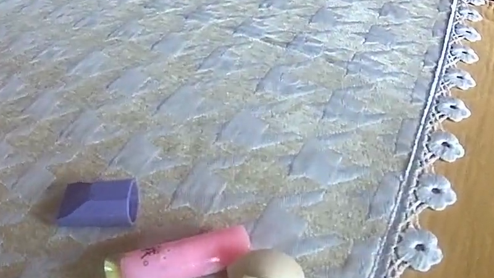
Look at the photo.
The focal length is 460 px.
Sliding a ruler held flat across the picture from its top edge downward, which of the purple block near [108, 202] or the pink tube does the ruler reach first? The purple block.
If the photo were rotated 180 degrees, which side of the pink tube would the purple block near [108, 202] be on, right or left? Right.
Would a line sliding down from the top of the photo reach the pink tube before the purple block near [108, 202]? No.
To get the purple block near [108, 202] more centred, should the arm rotate the camera a bit left? Yes.
